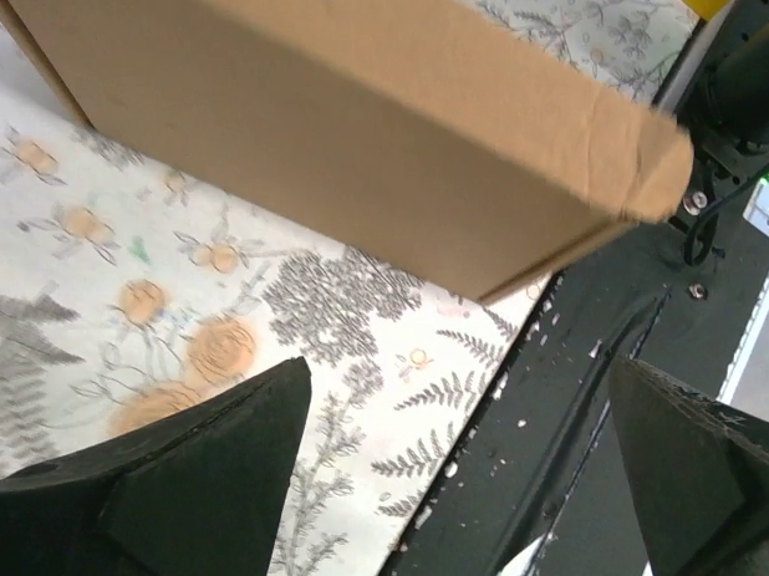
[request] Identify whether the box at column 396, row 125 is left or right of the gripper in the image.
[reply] From what I can see, left.
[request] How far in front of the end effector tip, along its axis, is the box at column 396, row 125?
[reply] 5.6cm more.
